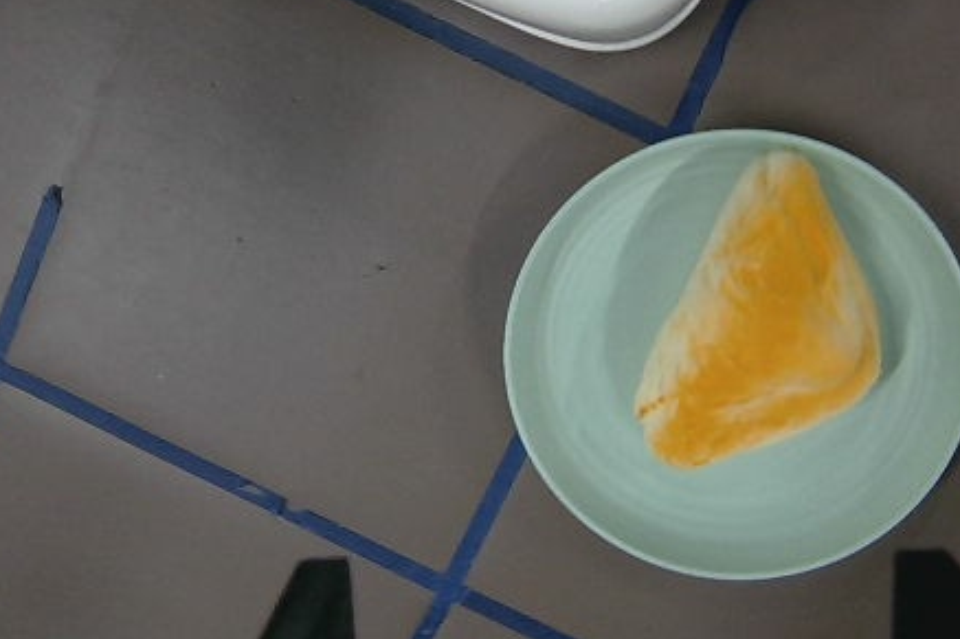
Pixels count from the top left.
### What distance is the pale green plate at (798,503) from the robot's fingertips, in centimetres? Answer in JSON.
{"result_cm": 32.2}

